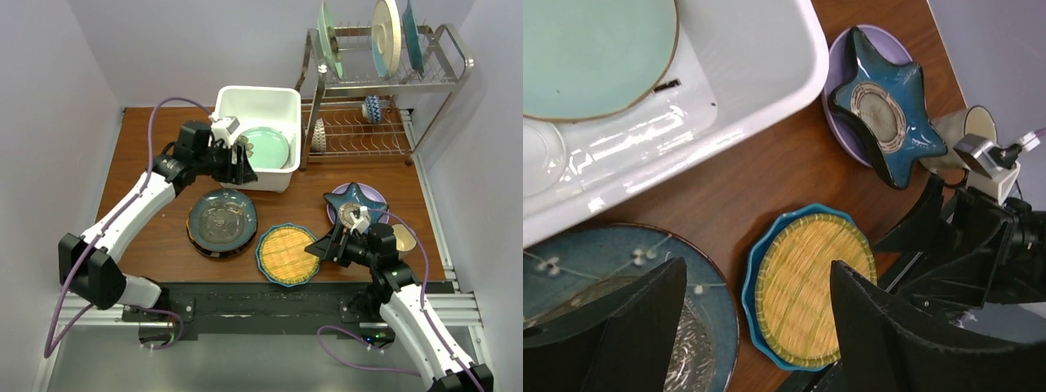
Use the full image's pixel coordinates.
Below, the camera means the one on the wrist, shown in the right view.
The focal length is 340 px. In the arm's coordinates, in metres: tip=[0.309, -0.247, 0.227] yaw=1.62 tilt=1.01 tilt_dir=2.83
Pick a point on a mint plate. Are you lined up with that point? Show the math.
Mint plate: at (581, 61)
Going straight down, the gripper lands at: (674, 249)
Error right in the picture: about -0.076 m
Error up in the picture: about 0.161 m
Picture right, in the arm's axes = (cos(yaw), sin(yaw)) = (cos(1.62), sin(1.62)) = (-0.049, 0.999)
Picture up, in the arm's axes = (-sin(yaw), cos(yaw)) = (-0.999, -0.049)
Move = error right * picture right + error up * picture up = -0.076 * (-0.049, 0.999) + 0.161 * (-0.999, -0.049) = (-0.157, -0.084) m
New position = tip + move = (0.309, -0.247) + (-0.157, -0.084) = (0.152, -0.331) m
Distance to move = sqrt((-0.157)^2 + (-0.084)^2) = 0.178 m
Lined up (within 0.02 m)? 0.178 >= 0.02, so no
